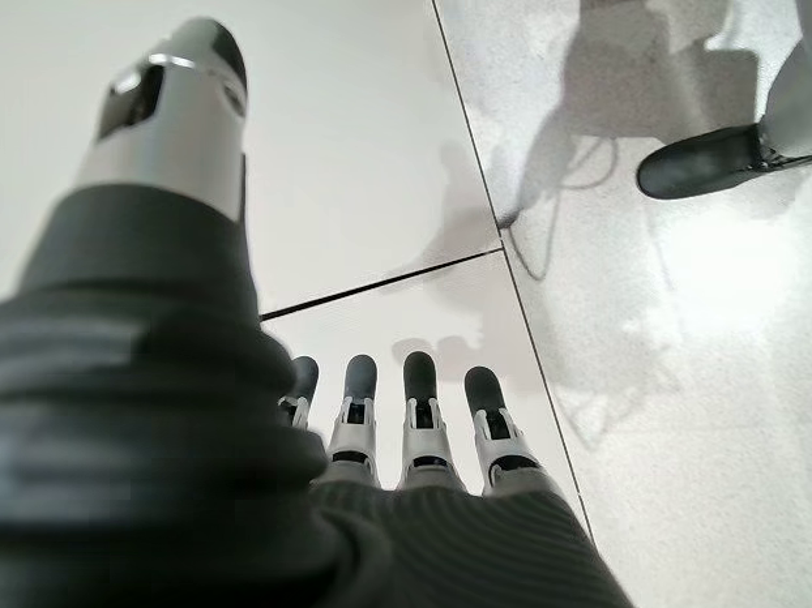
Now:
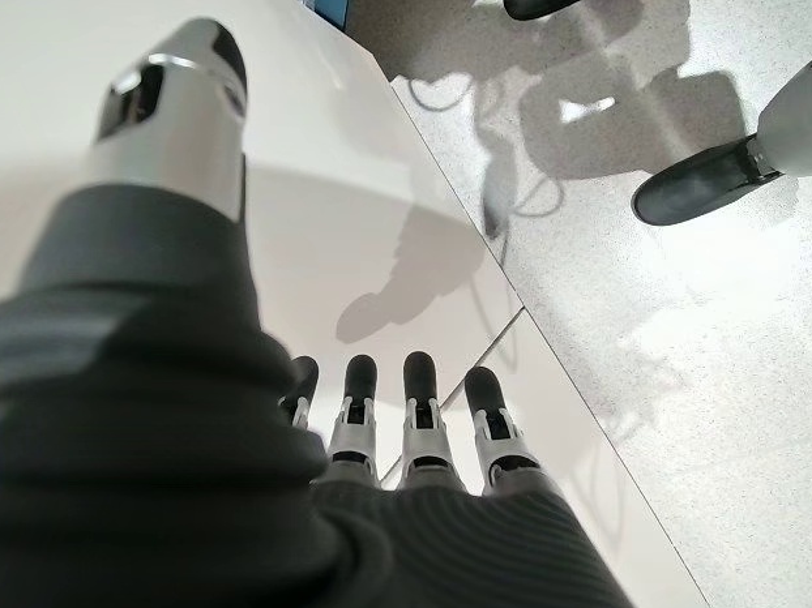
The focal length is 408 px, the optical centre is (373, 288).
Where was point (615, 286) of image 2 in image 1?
[596, 250]
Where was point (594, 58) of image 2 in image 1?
[643, 7]
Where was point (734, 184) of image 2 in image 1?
[737, 167]
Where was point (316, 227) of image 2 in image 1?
[300, 88]
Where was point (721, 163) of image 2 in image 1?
[729, 143]
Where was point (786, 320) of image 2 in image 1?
[746, 313]
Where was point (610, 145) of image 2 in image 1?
[632, 105]
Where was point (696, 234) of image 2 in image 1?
[687, 213]
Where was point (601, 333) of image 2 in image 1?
[570, 293]
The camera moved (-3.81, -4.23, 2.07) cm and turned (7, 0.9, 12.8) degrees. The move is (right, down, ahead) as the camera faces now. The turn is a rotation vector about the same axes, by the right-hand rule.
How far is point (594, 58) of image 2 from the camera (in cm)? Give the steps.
Match in image 1: (643, 7)
Lens distortion: too large to triangulate
Depth by eye ≈ 50.9 cm
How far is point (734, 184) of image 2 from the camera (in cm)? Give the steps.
Match in image 1: (737, 167)
Lens distortion: too large to triangulate
Depth by eye ≈ 44.1 cm
